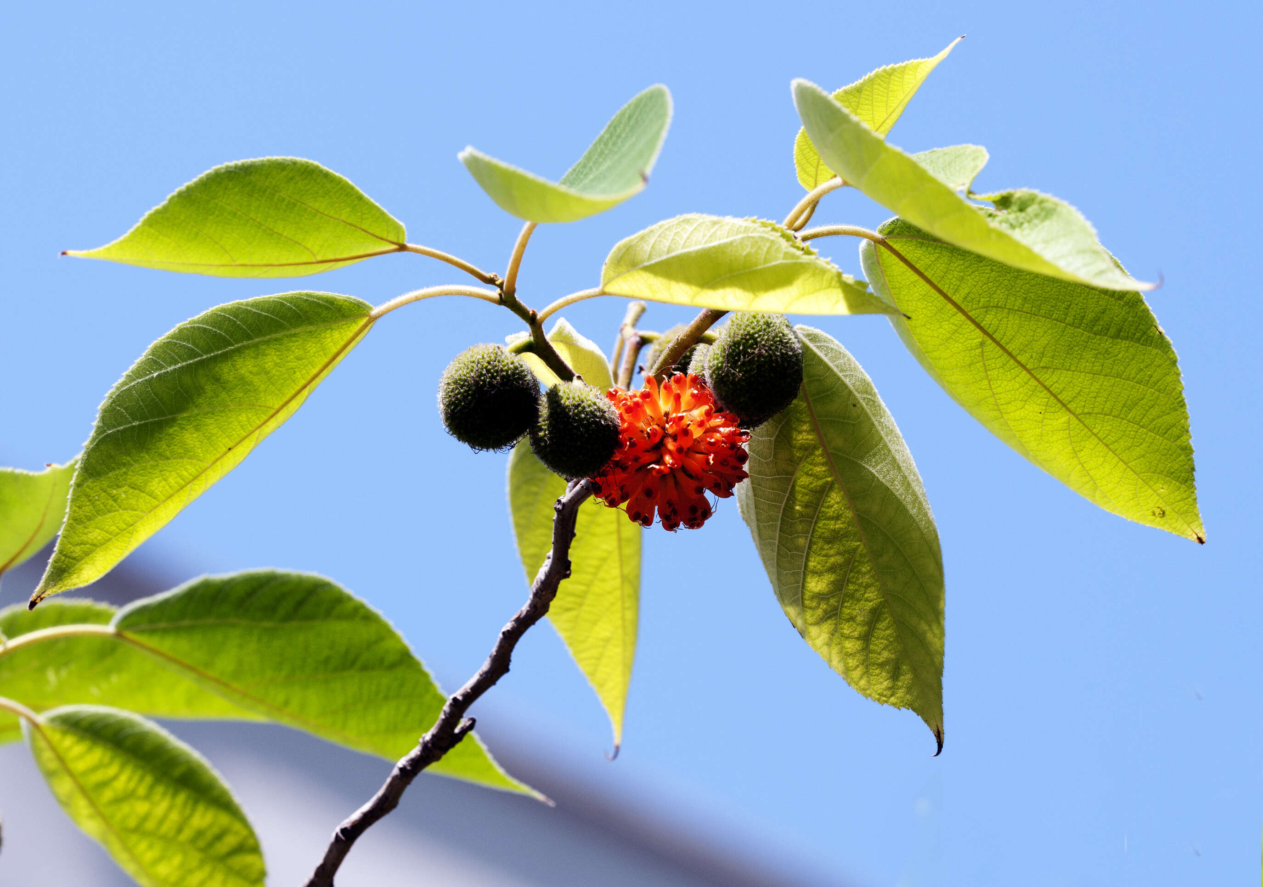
Q1. the depth at the green leaf at <302, 661>? Use a full sentence.
A1. Seen from the camera, the green leaf at <302, 661> lies at a depth of 22.6 centimetres.

Q2. the depth at the dark green leaf at <1050, 373>? Use a full sentence.
A2. Seen from the camera, the dark green leaf at <1050, 373> lies at a depth of 22.4 centimetres.

Q3. the depth at the spiky green fruit at <755, 366>? Use a full sentence.
A3. Seen from the camera, the spiky green fruit at <755, 366> lies at a depth of 22.2 centimetres.

Q4. the depth at pixel <589, 597>? Use a full sentence.
A4. Seen from the camera, pixel <589, 597> lies at a depth of 29.0 centimetres.

